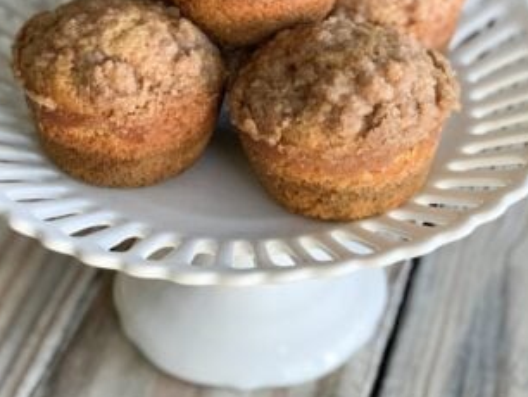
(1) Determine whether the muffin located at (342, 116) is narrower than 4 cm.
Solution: no
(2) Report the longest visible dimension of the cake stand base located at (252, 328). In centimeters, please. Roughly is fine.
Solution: About 9 cm.
